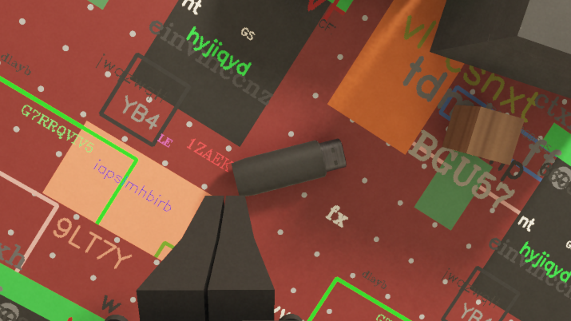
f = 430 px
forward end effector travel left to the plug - 1 inch
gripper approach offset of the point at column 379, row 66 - 2 inches
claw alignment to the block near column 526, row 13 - Right by 4 inches, then up by 2 inches
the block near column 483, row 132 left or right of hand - Right
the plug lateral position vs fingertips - Right by 1 inch
